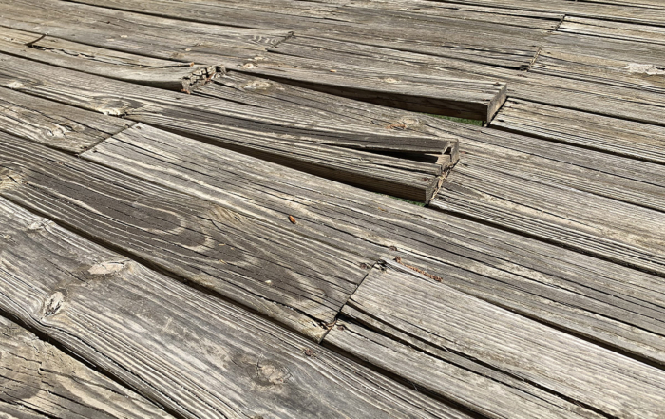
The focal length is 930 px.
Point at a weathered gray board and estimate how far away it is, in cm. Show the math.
Pixel: (383, 86)
Opposite edges: (231, 67), (503, 104)
Size in the image = √((503 − 231)² + (104 − 67)²) = 275 px
Actual size ≈ 54.4 cm
Depth = focal length × actual size ÷ size in the image = 930 × 54.4 ÷ 275 = 184.0 cm
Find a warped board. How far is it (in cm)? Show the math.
Pixel: (408, 53)
Opposite edges: (269, 49), (531, 61)
Size in the image = √((531 − 269)² + (61 − 49)²) = 262 px
Actual size ≈ 56.4 cm
Depth = focal length × actual size ÷ size in the image = 930 × 56.4 ÷ 262 = 200.2 cm
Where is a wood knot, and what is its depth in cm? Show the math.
Pixel: (107, 267)
Opposite edges: (87, 271), (127, 263)
Size in the image = √((127 − 87)² + (271 − 263)²) = 41 px
Actual size ≈ 6.2 cm
Depth = focal length × actual size ÷ size in the image = 930 × 6.2 ÷ 41 = 140.6 cm
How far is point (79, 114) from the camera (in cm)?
180.3
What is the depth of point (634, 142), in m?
1.660
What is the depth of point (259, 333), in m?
1.328
